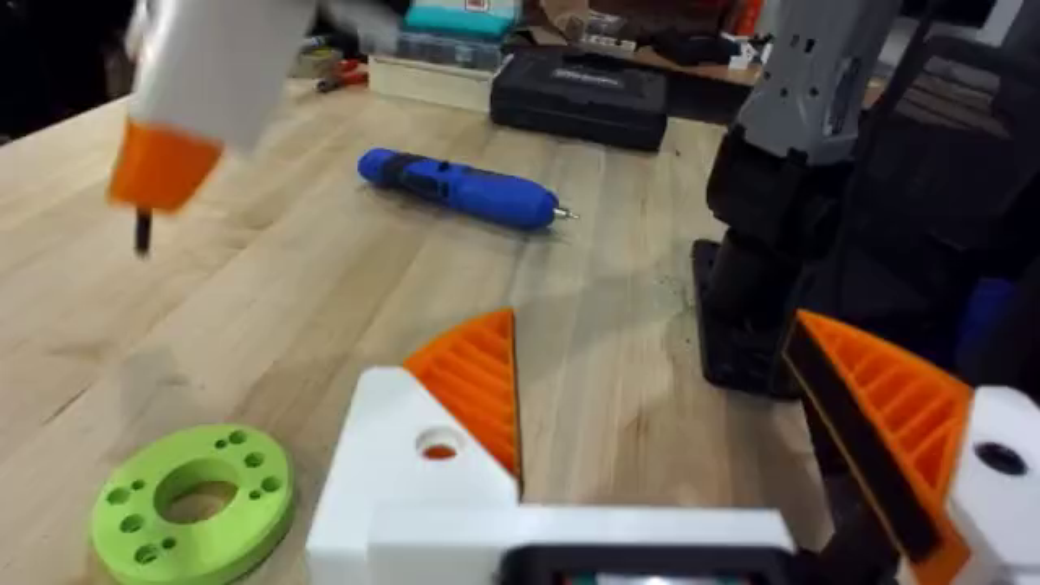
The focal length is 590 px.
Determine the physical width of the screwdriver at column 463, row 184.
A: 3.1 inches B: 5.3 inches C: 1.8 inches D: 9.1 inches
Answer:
C: 1.8 inches
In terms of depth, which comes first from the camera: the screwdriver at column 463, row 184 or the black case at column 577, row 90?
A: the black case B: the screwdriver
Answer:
B: the screwdriver
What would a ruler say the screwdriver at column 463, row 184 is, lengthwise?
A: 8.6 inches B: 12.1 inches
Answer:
A: 8.6 inches
